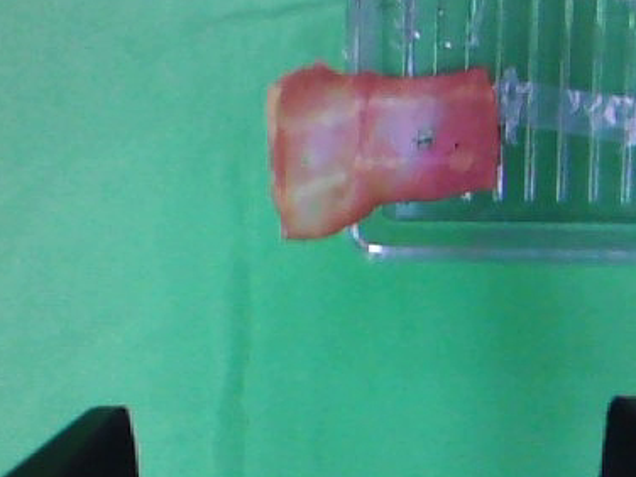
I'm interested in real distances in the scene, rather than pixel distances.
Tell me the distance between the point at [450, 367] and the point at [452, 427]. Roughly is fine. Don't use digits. Two centimetres
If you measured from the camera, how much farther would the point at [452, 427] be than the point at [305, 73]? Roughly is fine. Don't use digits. Nine centimetres
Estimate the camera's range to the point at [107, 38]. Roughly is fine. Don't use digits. Thirty-one centimetres
